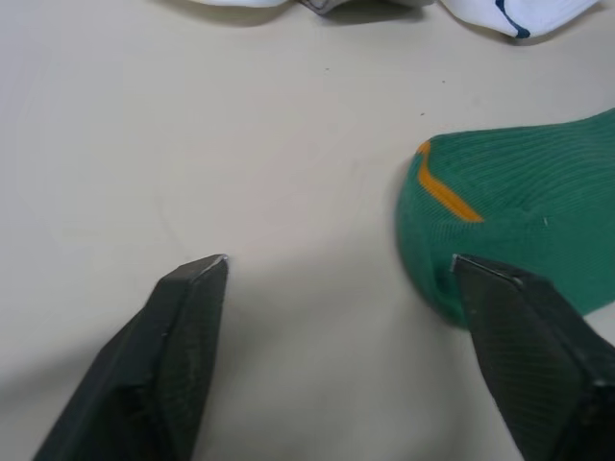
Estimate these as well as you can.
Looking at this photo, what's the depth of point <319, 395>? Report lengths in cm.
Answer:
9.8
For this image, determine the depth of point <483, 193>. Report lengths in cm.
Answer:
12.7
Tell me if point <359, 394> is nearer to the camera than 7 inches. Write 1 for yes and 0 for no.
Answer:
1
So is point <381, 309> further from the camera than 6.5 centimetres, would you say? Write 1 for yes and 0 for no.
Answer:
1
